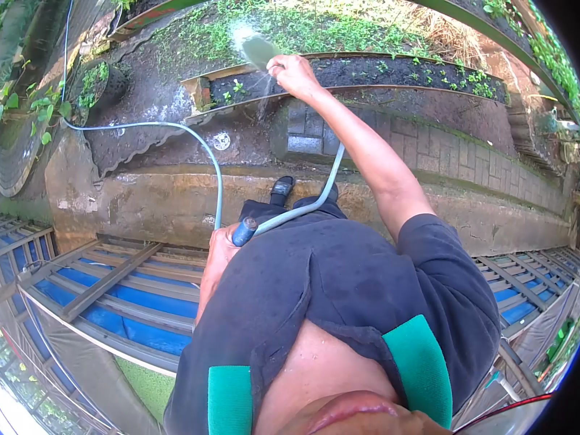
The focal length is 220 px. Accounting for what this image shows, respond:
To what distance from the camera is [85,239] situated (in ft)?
4.30

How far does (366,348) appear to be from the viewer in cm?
13.6

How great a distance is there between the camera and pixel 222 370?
0.444 ft

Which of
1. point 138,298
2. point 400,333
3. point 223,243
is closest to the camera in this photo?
point 400,333

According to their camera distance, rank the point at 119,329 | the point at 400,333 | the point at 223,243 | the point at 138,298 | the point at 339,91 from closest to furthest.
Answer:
the point at 400,333, the point at 223,243, the point at 119,329, the point at 138,298, the point at 339,91

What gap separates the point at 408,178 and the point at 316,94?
0.20 m

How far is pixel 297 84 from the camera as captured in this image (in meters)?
0.34

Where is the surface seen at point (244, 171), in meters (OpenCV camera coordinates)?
(-0.270, -0.279, 1.296)

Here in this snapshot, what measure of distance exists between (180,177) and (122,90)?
76.4 centimetres

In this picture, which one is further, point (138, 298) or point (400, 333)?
point (138, 298)

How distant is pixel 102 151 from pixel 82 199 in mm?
503

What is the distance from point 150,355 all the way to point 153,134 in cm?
124.0

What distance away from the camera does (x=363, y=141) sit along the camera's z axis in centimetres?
31.7

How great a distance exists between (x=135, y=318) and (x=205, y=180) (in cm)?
87.9

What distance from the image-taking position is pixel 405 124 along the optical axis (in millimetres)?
1234

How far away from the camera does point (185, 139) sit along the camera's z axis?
4.146 feet

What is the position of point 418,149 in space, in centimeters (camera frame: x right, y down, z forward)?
(87.0, -43.6, 125.3)

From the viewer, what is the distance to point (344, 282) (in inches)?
7.92

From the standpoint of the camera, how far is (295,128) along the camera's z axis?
1.22 m

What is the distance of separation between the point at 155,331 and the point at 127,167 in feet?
3.93

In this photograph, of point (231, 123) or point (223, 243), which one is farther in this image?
point (231, 123)

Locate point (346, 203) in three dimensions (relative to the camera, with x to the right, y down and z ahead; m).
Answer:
(0.341, -0.084, 1.308)

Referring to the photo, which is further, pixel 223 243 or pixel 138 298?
pixel 138 298
